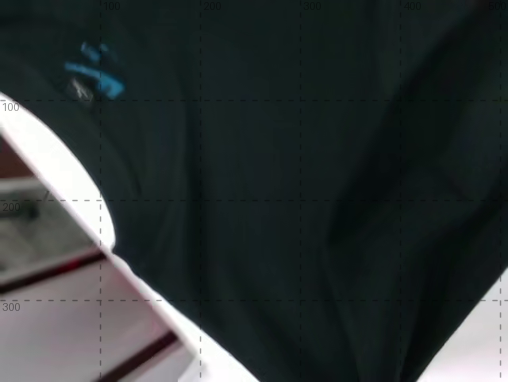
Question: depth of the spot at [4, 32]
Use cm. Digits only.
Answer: 30.6

